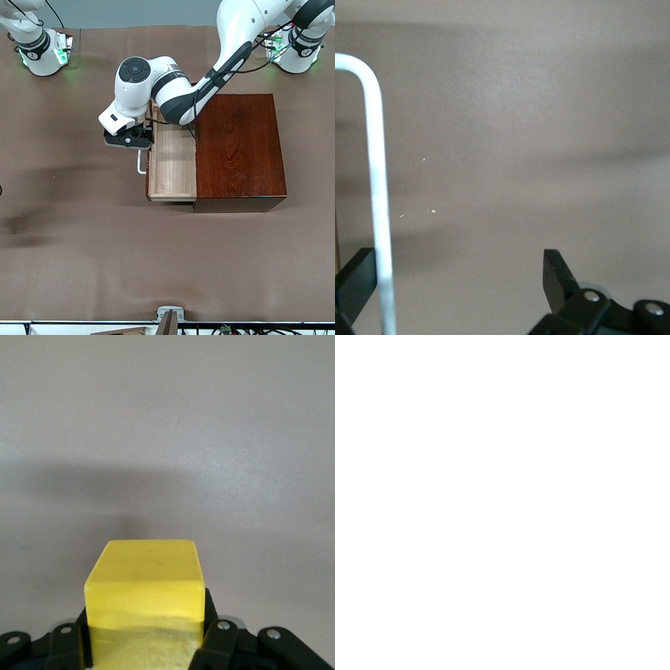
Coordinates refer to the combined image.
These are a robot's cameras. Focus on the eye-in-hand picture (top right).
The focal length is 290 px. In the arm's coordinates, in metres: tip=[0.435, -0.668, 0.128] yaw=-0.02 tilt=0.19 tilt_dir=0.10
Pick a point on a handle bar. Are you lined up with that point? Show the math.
Handle bar: at (377, 181)
Spot straight below the gripper: (444, 214)
Gap right in the image ≈ -0.041 m
Gap up in the image ≈ 0.055 m
Image right, in the arm's axes = (cos(yaw), sin(yaw)) = (cos(-0.02), sin(-0.02)) = (1.000, -0.020)
Image up, in the arm's axes = (-sin(yaw), cos(yaw)) = (0.020, 1.000)
Move = gap right × image right + gap up × image up = -0.041 × (1.000, -0.020) + 0.055 × (0.020, 1.000) = (-0.040, 0.056) m
Goal = tip + move = (0.435, -0.668) + (-0.040, 0.056) = (0.395, -0.612) m
Distance to move = √((-0.040)² + 0.056²) = 0.069 m
Lined up (within 0.02 m)? 0.069 ≥ 0.02, so no
